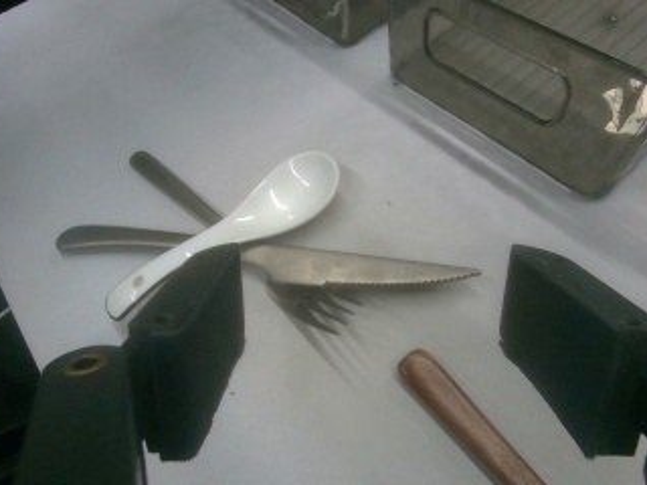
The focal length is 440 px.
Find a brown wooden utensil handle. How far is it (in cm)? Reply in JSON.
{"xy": [427, 378], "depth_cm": 18.4}
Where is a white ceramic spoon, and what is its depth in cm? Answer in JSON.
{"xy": [294, 195], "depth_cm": 23.4}
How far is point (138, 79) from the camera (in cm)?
32.2
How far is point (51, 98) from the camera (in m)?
0.33
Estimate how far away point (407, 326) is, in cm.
20.4
